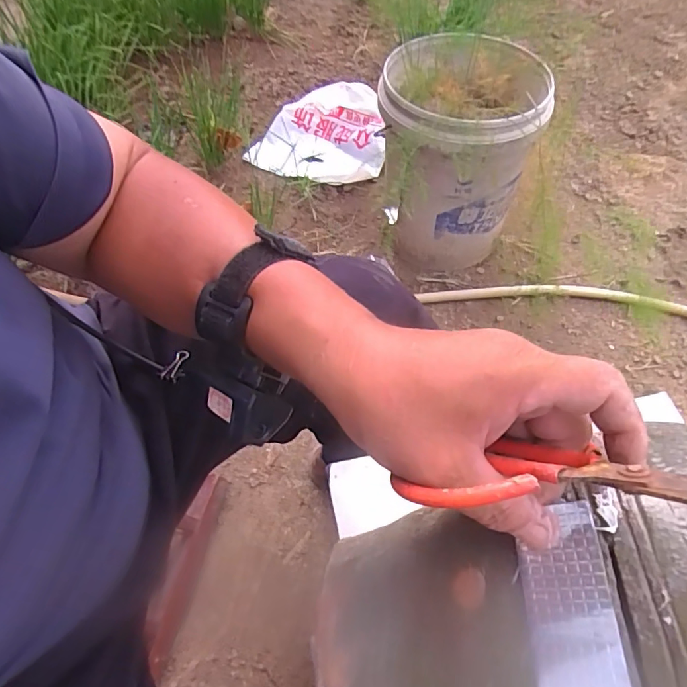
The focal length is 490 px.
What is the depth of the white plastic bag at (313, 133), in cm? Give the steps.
Edges: (243, 155), (385, 154)
Real size ≈ 36.7 cm
Size in pixels = √((385 - 243)² + (155 - 154)²) = 142 px
Distance = focal length · real size / size in pixels = 490 · 36.7 / 142 = 126.6 cm
